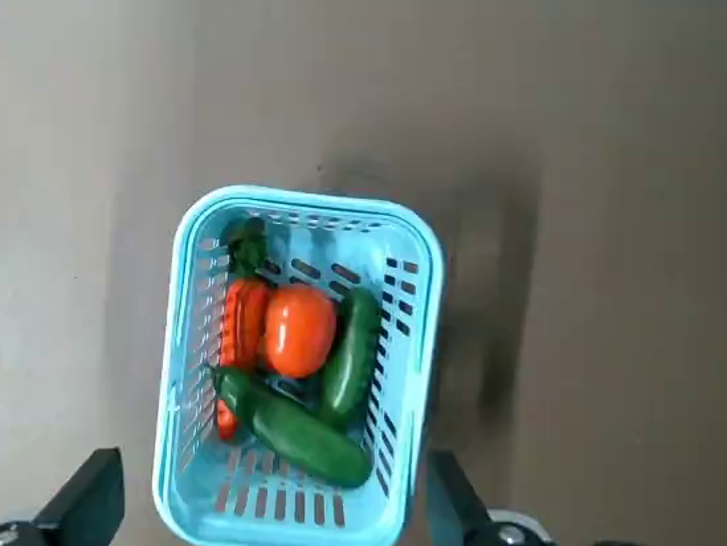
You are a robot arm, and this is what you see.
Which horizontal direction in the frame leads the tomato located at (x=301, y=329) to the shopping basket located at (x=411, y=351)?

right

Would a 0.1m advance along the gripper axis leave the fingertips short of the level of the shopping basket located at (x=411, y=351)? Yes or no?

yes

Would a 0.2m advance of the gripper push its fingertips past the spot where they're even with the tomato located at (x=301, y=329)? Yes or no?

no

